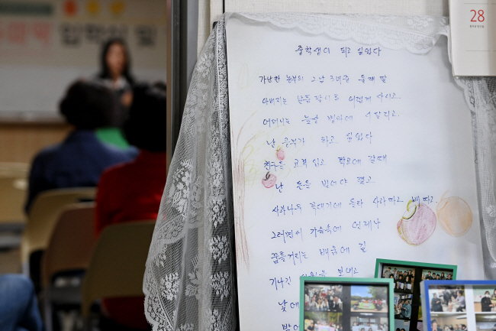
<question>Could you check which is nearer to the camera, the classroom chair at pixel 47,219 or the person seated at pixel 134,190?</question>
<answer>the person seated</answer>
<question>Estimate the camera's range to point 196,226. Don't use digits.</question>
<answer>one hundred eighty-eight centimetres</answer>
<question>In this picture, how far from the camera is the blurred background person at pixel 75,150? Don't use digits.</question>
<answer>two hundred ninety-nine centimetres</answer>
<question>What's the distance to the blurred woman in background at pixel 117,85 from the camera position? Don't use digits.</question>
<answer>four hundred seventy-nine centimetres</answer>
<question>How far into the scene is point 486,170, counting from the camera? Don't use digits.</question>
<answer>one hundred ninety-one centimetres</answer>
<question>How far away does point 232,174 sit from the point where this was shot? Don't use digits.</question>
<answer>one hundred eighty-five centimetres</answer>
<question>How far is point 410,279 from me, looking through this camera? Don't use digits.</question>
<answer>one hundred eighty-one centimetres</answer>
